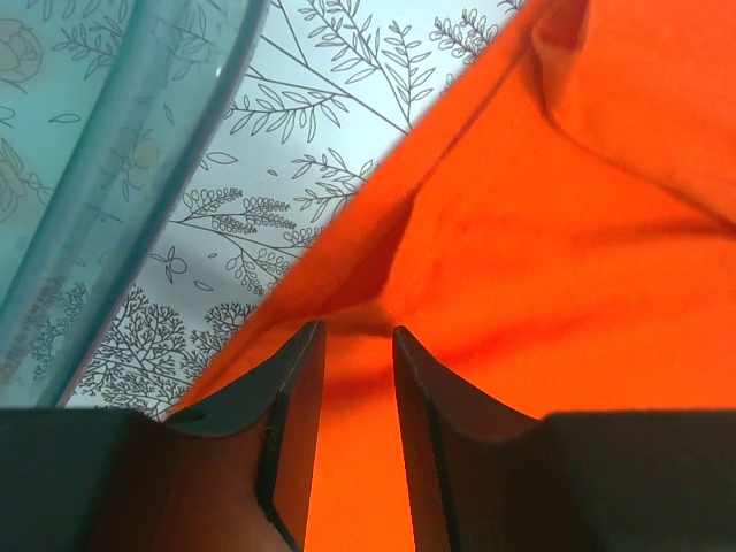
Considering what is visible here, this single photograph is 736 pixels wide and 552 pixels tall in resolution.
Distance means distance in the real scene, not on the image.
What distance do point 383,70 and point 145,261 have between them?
9.9 cm

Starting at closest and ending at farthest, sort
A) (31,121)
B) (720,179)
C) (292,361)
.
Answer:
(292,361)
(31,121)
(720,179)

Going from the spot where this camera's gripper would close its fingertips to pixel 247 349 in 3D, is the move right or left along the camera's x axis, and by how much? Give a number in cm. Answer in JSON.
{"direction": "left", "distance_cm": 3.9}

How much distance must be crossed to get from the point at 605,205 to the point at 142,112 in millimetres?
155

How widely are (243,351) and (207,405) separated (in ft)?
0.284

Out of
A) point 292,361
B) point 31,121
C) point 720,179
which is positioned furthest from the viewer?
point 720,179

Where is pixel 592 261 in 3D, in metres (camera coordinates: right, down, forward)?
(0.084, -0.007, 0.161)

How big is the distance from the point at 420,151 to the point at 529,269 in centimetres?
5.7

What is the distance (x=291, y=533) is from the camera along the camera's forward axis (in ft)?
0.282

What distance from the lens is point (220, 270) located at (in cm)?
15.5

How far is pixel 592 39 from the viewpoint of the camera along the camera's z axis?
5.35 inches

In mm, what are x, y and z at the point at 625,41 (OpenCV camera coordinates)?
(82, -74, 138)

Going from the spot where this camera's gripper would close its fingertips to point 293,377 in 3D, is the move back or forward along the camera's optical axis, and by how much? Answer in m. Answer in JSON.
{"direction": "back", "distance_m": 0.053}

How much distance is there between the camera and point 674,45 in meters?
0.140

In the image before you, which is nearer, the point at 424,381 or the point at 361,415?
the point at 424,381

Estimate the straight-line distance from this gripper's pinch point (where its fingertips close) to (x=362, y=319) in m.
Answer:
0.011

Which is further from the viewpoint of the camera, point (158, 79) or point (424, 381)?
point (158, 79)

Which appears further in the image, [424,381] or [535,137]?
[535,137]

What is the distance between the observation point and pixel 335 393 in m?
0.170

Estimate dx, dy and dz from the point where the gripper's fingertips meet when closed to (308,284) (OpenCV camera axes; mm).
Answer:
(-16, -16, 9)

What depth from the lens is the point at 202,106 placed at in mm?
135

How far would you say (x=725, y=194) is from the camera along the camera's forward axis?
0.155m

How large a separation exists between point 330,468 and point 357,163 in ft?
0.393

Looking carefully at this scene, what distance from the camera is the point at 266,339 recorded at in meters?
0.162

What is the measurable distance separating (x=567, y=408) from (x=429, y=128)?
0.125 m

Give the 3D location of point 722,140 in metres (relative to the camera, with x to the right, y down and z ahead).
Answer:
(0.123, -0.047, 0.151)

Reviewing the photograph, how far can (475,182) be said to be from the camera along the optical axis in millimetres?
152
